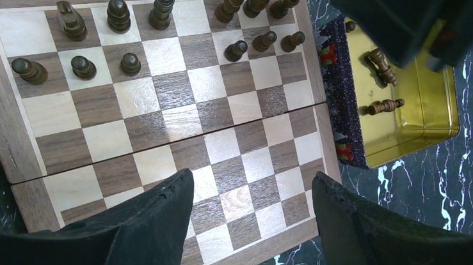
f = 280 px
Operator: side-to-side offset of the pawn seen at x=32, y=71 from fingertips
A) left: 14.7 cm
B) right: 14.7 cm
Robot: A) left: 14.7 cm
Operator: Robot self-check: advance 16 cm in gripper direction; still short of the pawn seen at x=32, y=71?
A) Yes
B) No
Robot: B) No
